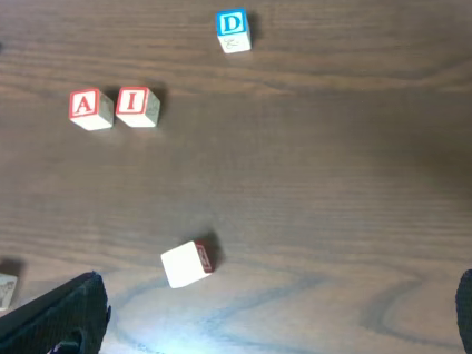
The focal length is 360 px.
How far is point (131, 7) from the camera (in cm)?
42.2
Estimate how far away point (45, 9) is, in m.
0.435
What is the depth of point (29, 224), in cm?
36.1
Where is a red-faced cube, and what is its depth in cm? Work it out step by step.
Pixel: (90, 104)
Endpoints: (91, 89), (91, 129)
Size in pixels = 129 - 89 = 40 px
Physical size ≈ 4.1 cm
Distance from the camera = focal length · physical size / size in pixels = 360 · 4.1 / 40 = 36.9 cm
